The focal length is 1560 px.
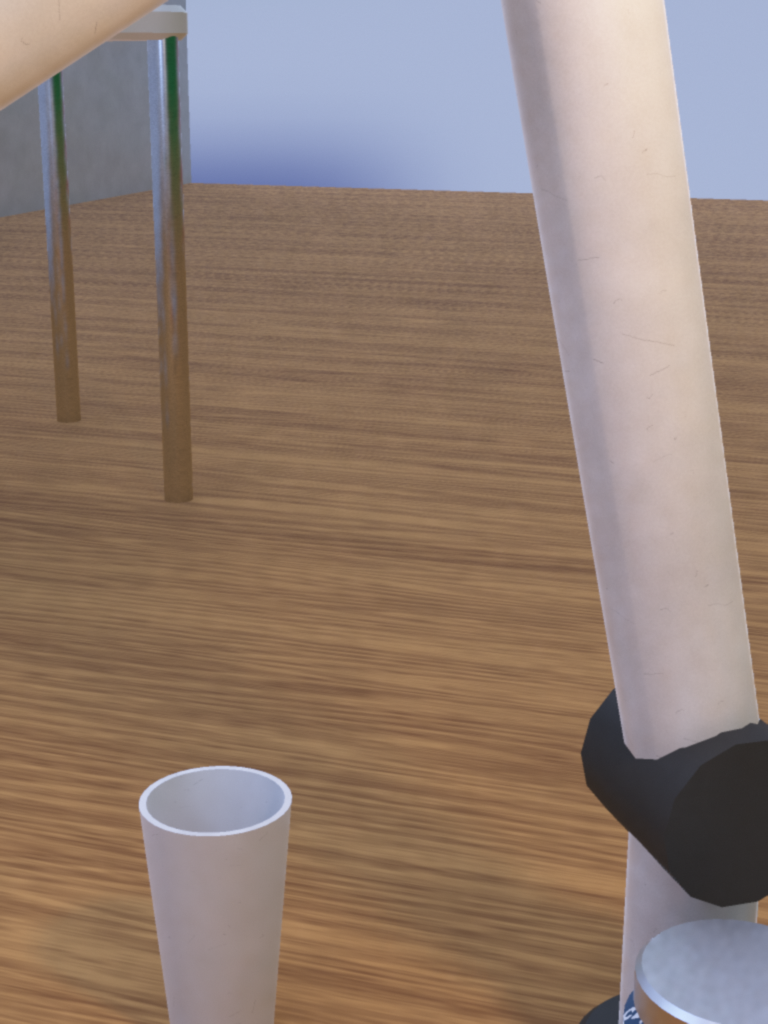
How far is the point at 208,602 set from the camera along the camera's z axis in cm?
124.0

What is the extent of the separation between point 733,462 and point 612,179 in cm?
121.2

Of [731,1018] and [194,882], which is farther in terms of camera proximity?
[194,882]

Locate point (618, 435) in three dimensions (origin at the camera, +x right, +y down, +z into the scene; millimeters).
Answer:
(80, -26, 529)

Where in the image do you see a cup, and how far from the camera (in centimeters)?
(218, 890), 64.6 centimeters

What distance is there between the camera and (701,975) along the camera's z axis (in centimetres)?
49.4

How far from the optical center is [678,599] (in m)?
0.546

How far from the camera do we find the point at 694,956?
1.655 ft

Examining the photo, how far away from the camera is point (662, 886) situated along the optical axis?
59.1 centimetres

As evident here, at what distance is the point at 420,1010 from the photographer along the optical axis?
28.08 inches

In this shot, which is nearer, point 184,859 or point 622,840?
point 184,859

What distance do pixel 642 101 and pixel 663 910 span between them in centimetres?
30.0

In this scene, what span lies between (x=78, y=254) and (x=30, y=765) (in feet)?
8.332

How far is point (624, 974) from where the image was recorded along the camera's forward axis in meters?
0.622

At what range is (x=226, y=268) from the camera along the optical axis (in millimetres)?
3146

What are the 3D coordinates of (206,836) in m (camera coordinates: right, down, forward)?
(-0.072, 0.133, 0.637)

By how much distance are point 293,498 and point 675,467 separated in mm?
1017

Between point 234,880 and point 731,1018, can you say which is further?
point 234,880
